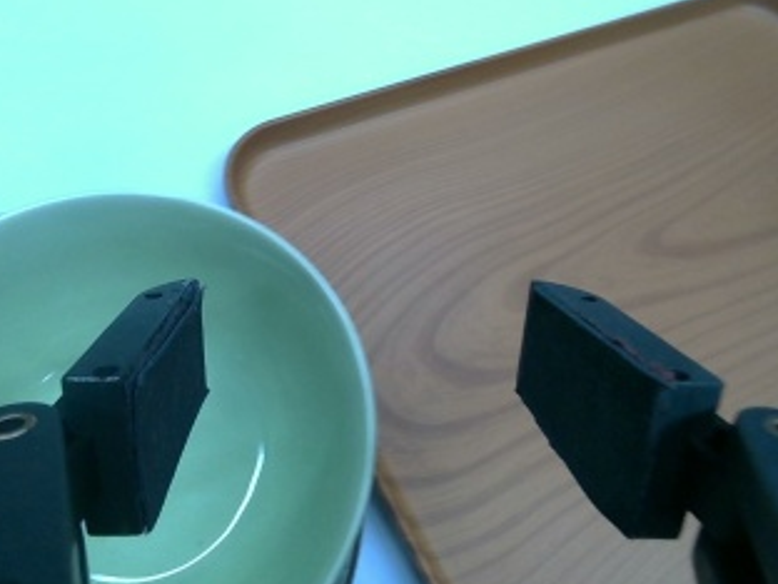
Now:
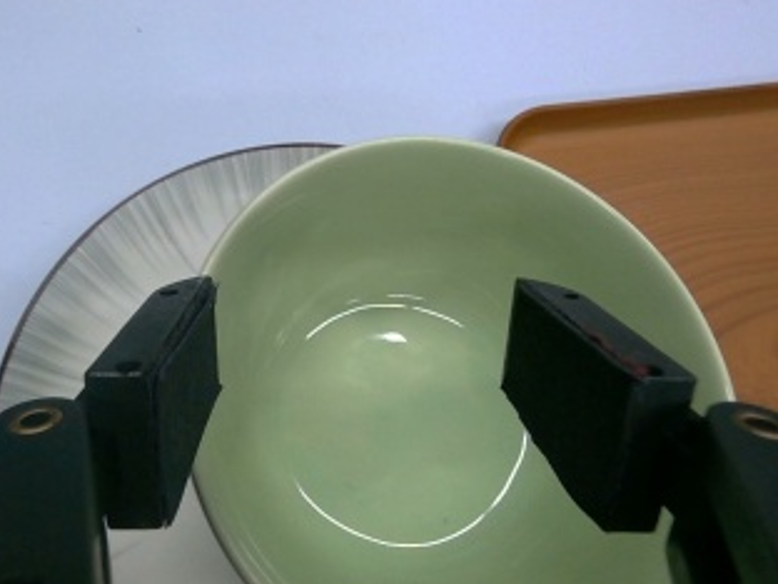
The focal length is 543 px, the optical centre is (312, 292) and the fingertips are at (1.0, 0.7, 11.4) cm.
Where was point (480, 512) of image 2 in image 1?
[223, 530]
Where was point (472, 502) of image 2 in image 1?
[216, 521]
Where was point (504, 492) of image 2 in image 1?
[246, 505]
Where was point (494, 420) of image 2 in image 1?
[234, 434]
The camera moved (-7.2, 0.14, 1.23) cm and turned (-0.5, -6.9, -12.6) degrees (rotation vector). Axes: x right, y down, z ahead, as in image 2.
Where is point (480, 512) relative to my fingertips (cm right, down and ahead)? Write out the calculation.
Match in image 1: (223, 530)
Lens distortion: small
Without the rotation = (223, 530) rotated by (0.5, 6.9, 12.6) degrees = (241, 503)
Parallax in x = 241 - 480 = -239 px
Pixels from centre = 241 - 312 = -71 px
Depth = (focal length * move right - pixels from centre * move ahead) / parallax = (543 * (-7.2) - (-71) * 1.23) / (-239) = (-3909.6 - (-87.33)) / (-239) = -3822.27 / (-239) = 16.0 cm
Right of the camera = (x - centre x) * depth / focal length = (480 - 312) * 16.0 / 543 = 5.0 cm
Down from the camera = (y - centre y) * depth / focal length = (512 - 292) * 16.0 / 543 = 6.5 cm
Offset = (right, down, depth) - fingertips = (5.0, 6.5, 16.0) - (1.0, 0.7, 11.4) = (4.0, 5.8, 4.6) cm
If I closed now, would that point be between the fingertips? no
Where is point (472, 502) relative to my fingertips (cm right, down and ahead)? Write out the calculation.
Match in image 1: (216, 521)
Lens distortion: small
Without the rotation = (216, 521) rotated by (0.5, 6.9, 12.6) degrees = (236, 492)
Parallax in x = 236 - 472 = -236 px
Pixels from centre = 236 - 312 = -76 px
Depth = (focal length * move right - pixels from centre * move ahead) / parallax = (543 * (-7.2) - (-76) * 1.23) / (-236) = (-3909.6 - (-93.48)) / (-236) = -3816.12 / (-236) = 16.2 cm
Right of the camera = (x - centre x) * depth / focal length = (472 - 312) * 16.2 / 543 = 4.8 cm
Down from the camera = (y - centre y) * depth / focal length = (502 - 292) * 16.2 / 543 = 6.3 cm
Offset = (right, down, depth) - fingertips = (4.8, 6.3, 16.2) - (1.0, 0.7, 11.4) = (3.8, 5.6, 4.8) cm
If I closed now, would that point be between the fingertips? no
